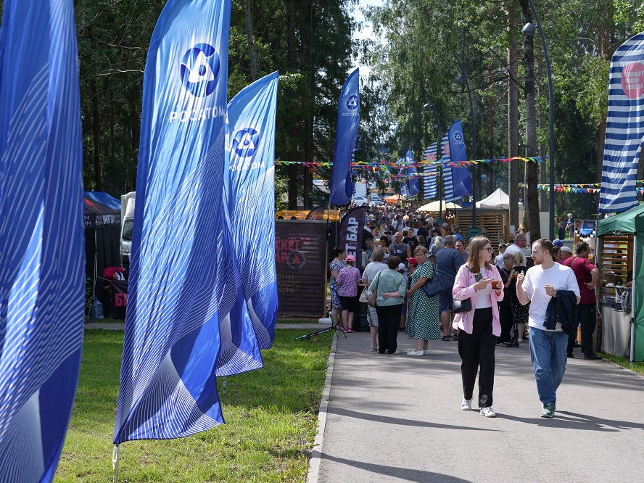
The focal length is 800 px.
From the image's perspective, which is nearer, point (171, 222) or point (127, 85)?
point (171, 222)

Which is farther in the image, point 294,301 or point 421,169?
point 421,169

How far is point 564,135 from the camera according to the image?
51650 millimetres

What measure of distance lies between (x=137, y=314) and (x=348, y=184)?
11.4 m

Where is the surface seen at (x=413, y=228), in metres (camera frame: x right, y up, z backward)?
(3.70, 0.54, -32.45)

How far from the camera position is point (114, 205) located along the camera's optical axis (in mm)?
23978

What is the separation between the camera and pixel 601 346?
44.6 ft

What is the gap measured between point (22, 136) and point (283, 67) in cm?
2769

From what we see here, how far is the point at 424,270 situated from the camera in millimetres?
12717

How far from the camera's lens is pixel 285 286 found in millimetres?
17638

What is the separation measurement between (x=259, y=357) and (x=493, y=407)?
106 inches

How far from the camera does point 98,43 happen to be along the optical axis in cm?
2672

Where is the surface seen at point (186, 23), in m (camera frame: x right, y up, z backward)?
(-1.01, 1.63, -6.01)

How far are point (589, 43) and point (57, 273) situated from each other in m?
48.3

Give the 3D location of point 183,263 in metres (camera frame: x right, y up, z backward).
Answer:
(-1.00, -0.16, -5.81)

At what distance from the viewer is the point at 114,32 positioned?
1073 inches

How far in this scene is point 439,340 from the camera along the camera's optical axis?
539 inches

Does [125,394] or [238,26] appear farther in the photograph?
[238,26]

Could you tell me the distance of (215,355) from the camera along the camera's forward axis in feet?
19.3

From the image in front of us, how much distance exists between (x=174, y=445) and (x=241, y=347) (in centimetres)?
145

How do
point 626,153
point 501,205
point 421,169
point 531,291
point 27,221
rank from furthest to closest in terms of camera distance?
point 421,169 > point 501,205 > point 626,153 > point 531,291 > point 27,221

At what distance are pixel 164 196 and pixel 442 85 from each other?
39.1 m

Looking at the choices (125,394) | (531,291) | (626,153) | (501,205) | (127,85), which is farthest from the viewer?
(501,205)
